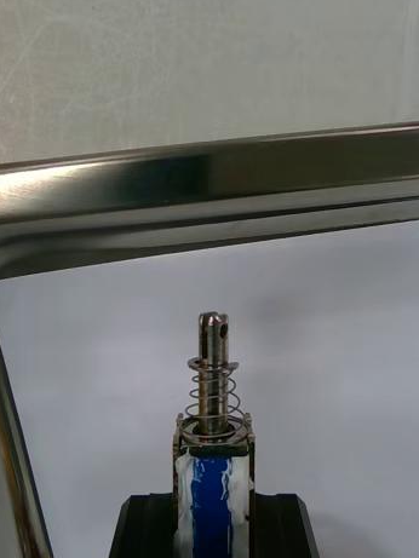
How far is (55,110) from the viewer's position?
0.119 m

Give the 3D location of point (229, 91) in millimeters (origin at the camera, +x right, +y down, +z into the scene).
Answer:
(5, -48, 123)

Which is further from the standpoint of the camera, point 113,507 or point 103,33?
point 113,507

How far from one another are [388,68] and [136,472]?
13.3 cm

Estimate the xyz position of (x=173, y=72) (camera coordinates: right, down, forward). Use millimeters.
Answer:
(-9, -52, 120)

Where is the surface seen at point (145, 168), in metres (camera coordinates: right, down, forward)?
(-0.012, -0.022, 0.094)

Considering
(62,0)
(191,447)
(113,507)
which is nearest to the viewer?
(191,447)

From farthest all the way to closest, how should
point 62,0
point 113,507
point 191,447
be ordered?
point 113,507 > point 62,0 > point 191,447

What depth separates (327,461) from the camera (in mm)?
145

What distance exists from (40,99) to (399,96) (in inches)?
3.68

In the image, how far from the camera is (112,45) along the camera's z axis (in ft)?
0.385

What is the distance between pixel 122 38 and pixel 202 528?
0.112m

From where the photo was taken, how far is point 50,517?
13.8cm

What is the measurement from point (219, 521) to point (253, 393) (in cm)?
5.0

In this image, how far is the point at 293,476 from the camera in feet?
0.474

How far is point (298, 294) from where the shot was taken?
5.22 inches

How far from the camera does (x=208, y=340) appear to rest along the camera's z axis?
92 mm

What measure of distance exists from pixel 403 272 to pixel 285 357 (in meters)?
0.042

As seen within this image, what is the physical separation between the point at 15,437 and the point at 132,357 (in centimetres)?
3.9

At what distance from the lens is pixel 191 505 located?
0.296 feet

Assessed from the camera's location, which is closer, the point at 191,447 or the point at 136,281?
the point at 191,447

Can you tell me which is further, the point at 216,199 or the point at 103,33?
the point at 103,33

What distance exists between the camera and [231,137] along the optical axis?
0.125m
